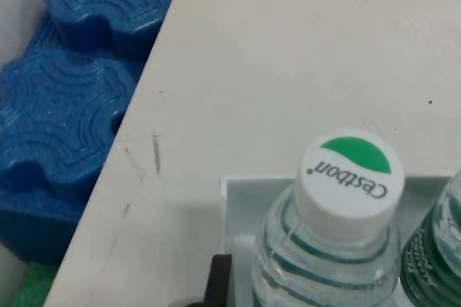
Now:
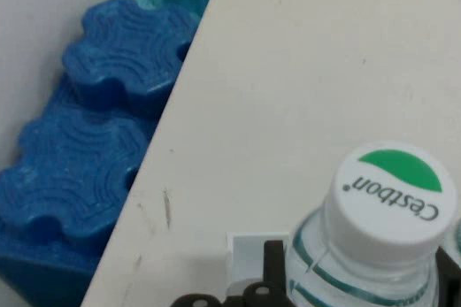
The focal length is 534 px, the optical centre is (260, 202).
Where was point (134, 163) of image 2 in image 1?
[121, 106]
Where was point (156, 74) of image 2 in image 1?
[143, 12]
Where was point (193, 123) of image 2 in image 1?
[183, 64]
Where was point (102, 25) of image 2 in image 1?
out of view
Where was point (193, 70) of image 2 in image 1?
[183, 7]
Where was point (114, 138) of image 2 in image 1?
[99, 80]
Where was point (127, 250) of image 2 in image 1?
[114, 197]
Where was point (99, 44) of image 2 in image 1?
out of view
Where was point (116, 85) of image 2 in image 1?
[101, 23]
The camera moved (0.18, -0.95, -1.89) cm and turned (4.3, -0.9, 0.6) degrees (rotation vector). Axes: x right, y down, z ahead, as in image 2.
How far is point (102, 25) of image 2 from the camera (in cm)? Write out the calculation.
Match in image 1: out of view, so can't triangulate
Estimated depth: about 55.0 cm
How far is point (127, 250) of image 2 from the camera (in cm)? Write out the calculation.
Match in image 1: (114, 197)
Lens distortion: small
Without the rotation = (114, 197) rotated by (-4.3, 0.9, -0.6) degrees = (123, 239)
Parallax in y = 239 - 250 = -11 px
Pixels from centre = 239 - 202 = 37 px
Depth = (focal length * move down - pixels from centre * move ahead) / parallax = (534 * (-0.95) - 37 * (-1.89)) / (-11) = (-507.3 - (-69.93)) / (-11) = -437.37 / (-11) = 39.8 cm
